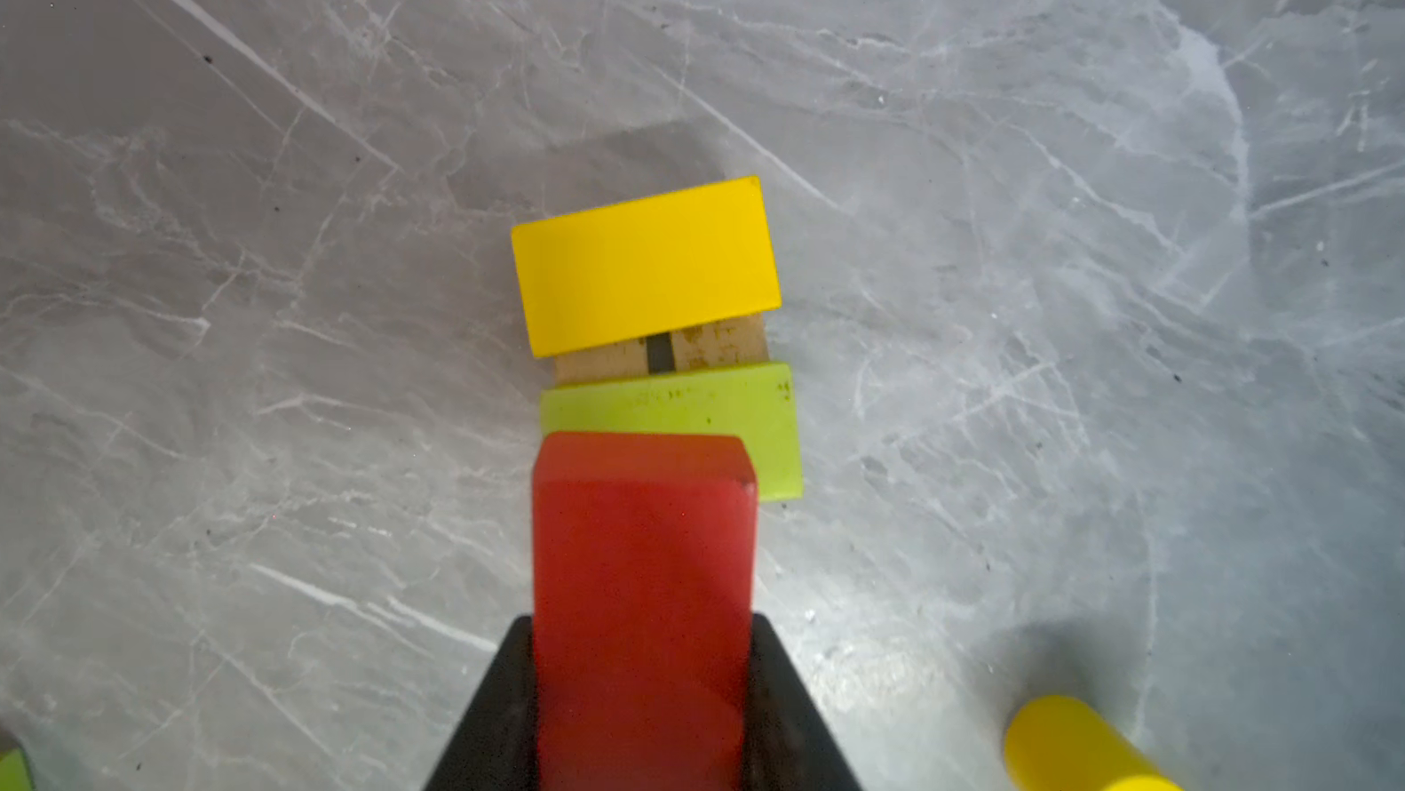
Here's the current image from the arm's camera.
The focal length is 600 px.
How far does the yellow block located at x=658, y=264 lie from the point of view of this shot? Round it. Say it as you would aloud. Fourteen centimetres
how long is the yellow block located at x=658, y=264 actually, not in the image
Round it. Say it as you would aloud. Six centimetres
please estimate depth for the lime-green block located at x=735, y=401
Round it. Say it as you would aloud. Fourteen centimetres
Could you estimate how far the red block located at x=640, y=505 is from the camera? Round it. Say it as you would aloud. Eight centimetres
